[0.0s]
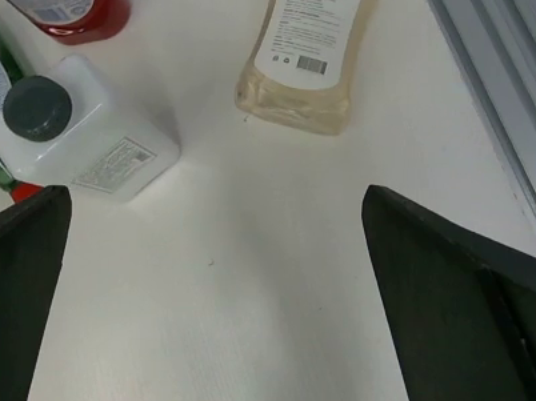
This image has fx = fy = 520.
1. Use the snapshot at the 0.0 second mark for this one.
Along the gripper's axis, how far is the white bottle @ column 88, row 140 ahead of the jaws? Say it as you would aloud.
one hundred fourteen millimetres
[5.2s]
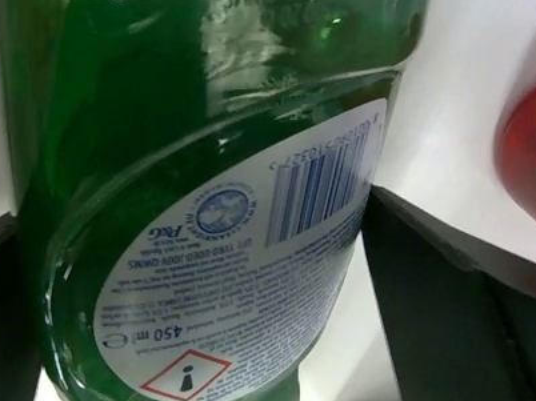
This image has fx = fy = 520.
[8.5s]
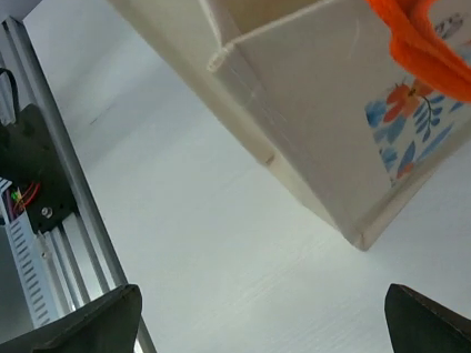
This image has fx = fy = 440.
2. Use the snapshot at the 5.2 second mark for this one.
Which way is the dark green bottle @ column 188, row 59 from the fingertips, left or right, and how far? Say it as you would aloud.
three millimetres left
